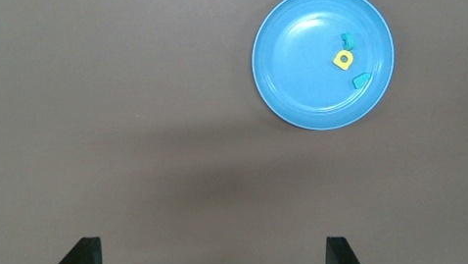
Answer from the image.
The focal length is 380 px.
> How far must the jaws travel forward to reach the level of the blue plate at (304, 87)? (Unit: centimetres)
39 centimetres
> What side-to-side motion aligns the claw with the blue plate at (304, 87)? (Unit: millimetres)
right: 105 millimetres
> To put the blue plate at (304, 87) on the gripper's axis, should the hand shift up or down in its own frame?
up
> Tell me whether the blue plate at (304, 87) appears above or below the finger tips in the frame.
above
